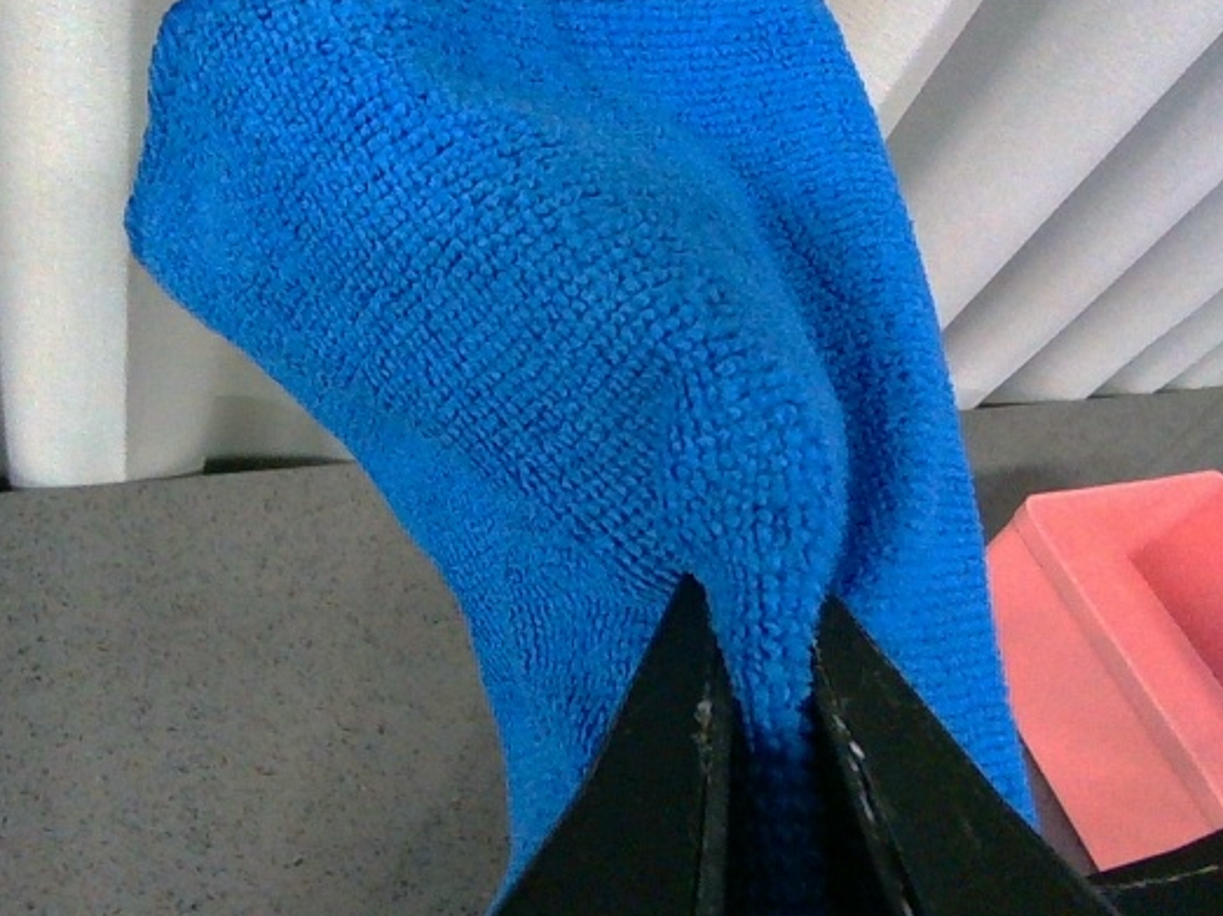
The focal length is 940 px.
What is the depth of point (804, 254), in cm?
13.0
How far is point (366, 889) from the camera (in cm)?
38.4
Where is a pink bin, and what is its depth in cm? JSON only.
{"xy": [1172, 657], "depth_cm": 71.2}
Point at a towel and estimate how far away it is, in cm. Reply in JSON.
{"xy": [586, 340], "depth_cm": 9.6}
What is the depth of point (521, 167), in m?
0.099
